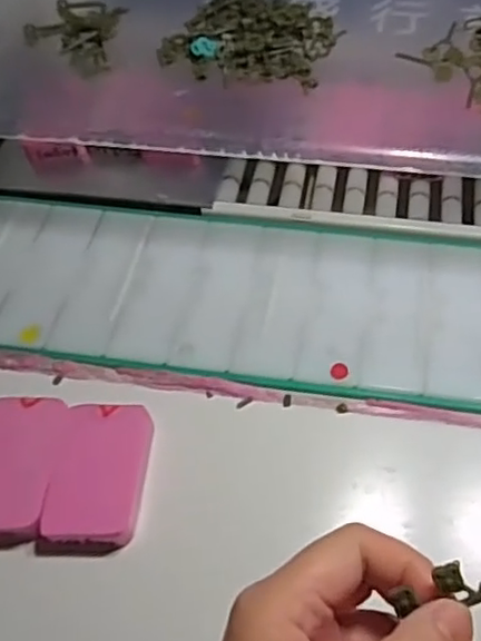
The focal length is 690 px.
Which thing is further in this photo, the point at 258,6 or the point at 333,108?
the point at 333,108

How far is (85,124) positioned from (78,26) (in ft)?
0.332

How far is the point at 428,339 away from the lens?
0.412 m

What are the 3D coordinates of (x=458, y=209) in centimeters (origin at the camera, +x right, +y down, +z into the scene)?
(15.6, -8.0, 47.7)

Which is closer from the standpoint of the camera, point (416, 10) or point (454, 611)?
point (454, 611)

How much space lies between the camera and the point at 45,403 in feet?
1.335

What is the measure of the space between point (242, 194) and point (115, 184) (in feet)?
0.315

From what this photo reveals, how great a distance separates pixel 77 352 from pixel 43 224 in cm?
10.9

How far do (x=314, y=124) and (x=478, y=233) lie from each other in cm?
14.9

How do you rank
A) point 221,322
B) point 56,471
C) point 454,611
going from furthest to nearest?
point 221,322 → point 56,471 → point 454,611

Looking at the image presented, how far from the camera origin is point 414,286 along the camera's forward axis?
0.432 meters

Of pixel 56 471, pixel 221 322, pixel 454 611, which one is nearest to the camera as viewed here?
pixel 454 611

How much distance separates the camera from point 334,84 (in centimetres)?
53.0

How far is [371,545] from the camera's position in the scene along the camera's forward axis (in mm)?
249

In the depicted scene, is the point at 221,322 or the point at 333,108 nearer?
the point at 221,322

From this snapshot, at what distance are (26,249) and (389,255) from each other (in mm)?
241

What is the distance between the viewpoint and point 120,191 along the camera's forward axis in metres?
0.516

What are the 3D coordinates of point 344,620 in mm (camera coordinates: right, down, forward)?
(40, 111, 265)

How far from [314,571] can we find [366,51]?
411 mm

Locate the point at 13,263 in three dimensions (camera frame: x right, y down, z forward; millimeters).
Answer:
(-146, -39, 473)

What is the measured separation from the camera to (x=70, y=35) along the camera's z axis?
1.483 feet

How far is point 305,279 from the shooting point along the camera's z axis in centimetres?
44.3

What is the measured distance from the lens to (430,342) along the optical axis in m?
0.411
